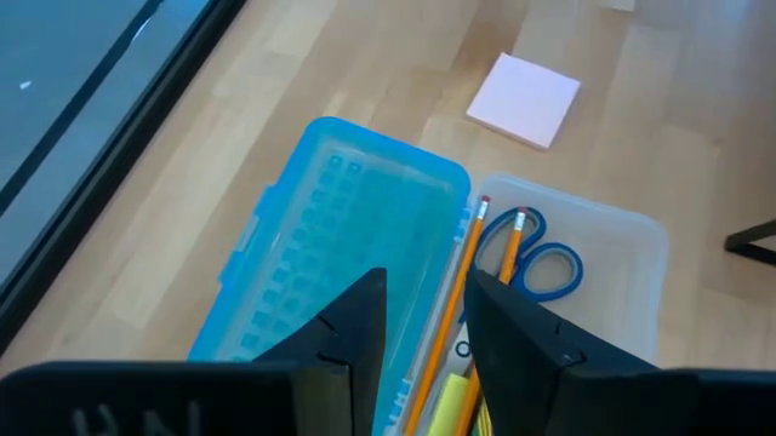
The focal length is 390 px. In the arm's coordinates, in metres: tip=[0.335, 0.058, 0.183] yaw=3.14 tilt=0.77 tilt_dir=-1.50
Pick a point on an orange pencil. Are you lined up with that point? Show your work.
Orange pencil: at (434, 356)
Going straight down, the gripper lands at: (425, 354)
Gap right in the image ~ 0.006 m
Gap up in the image ~ -0.002 m
Image right, in the arm's axes = (cos(yaw), sin(yaw)) = (cos(3.14), sin(3.14)) = (-1.000, 0.002)
Image up, in the arm's axes = (-sin(yaw), cos(yaw)) = (-0.002, -1.000)
Move = gap right * image right + gap up * image up = 0.006 * (-1.000, 0.002) + (-0.002) * (-0.002, -1.000) = (-0.006, 0.002) m
Target = tip + move = (0.335, 0.058) + (-0.006, 0.002) = (0.329, 0.060) m
Length of the move = sqrt((-0.006)**2 + 0.002**2) = 0.006 m
Lined up (within 0.02 m)? 0.006 < 0.02, so yes
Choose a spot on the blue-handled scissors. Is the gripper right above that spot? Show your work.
Blue-handled scissors: at (531, 253)
Going straight down, the gripper lands at: (425, 354)
Gap right in the image ~ 0.082 m
Gap up in the image ~ 0.069 m
Image right, in the arm's axes = (cos(yaw), sin(yaw)) = (cos(3.14), sin(3.14)) = (-1.000, 0.002)
Image up, in the arm's axes = (-sin(yaw), cos(yaw)) = (-0.002, -1.000)
Move = gap right * image right + gap up * image up = 0.082 * (-1.000, 0.002) + 0.069 * (-0.002, -1.000) = (-0.082, -0.069) m
Target = tip + move = (0.335, 0.058) + (-0.082, -0.069) = (0.253, -0.011) m
Length of the move = sqrt((-0.082)**2 + (-0.069)**2) = 0.107 m
Lined up (within 0.02 m)? 0.107 >= 0.02, so no
